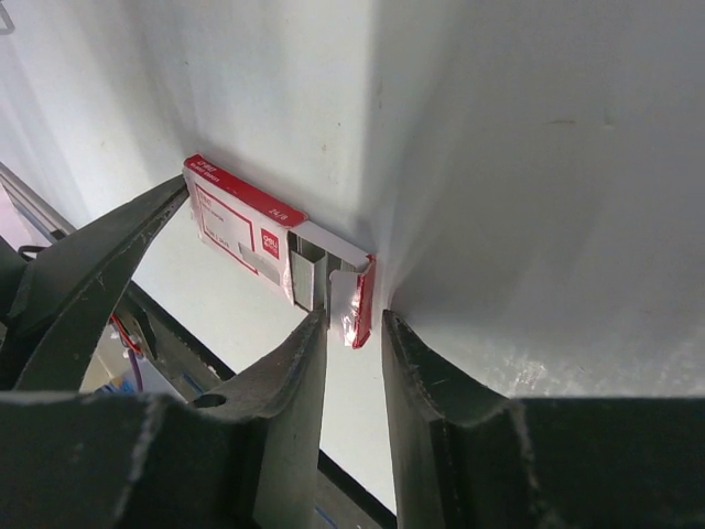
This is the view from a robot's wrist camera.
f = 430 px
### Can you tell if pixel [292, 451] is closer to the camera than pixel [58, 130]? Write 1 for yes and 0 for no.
1

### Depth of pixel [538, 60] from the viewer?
The depth is 8.0 centimetres.

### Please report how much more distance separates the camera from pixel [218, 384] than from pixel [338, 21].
Pixel [218, 384] is 22.5 centimetres farther back.

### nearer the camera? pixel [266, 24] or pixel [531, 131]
Pixel [531, 131] is the nearer one.

